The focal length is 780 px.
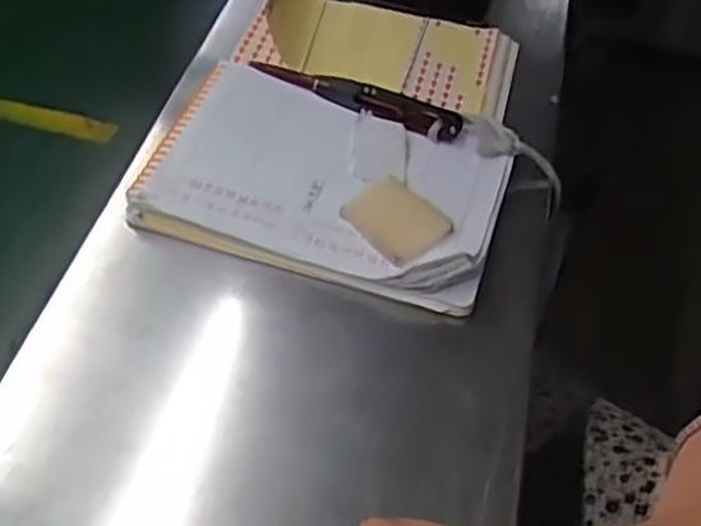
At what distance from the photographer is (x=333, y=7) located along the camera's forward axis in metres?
0.602

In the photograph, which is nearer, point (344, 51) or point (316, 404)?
point (316, 404)

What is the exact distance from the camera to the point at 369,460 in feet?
1.243

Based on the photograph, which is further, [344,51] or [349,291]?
[344,51]

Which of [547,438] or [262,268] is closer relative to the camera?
[262,268]

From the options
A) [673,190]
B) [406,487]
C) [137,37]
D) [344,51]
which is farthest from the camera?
[673,190]

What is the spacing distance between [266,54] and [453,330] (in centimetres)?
24.3

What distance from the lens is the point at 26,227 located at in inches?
19.13

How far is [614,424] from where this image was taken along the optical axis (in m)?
0.545

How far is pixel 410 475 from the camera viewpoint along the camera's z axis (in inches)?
14.84

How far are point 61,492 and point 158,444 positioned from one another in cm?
4.9

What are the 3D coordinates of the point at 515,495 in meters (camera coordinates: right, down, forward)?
(0.078, 0.110, 0.372)

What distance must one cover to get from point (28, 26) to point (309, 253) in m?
0.860

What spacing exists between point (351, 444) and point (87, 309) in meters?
0.164

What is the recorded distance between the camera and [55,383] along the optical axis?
390mm

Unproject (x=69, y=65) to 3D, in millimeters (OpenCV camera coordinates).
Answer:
(-436, -306, 1182)

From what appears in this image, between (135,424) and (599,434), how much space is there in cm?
31.8

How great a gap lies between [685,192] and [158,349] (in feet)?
4.914

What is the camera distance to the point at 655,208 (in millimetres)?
1697

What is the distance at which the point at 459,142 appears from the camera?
0.502m

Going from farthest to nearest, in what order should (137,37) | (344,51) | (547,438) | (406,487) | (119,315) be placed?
(137,37) > (344,51) > (547,438) > (119,315) > (406,487)

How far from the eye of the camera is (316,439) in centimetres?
38.3

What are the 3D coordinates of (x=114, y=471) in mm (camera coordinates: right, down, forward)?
(-112, 99, 362)
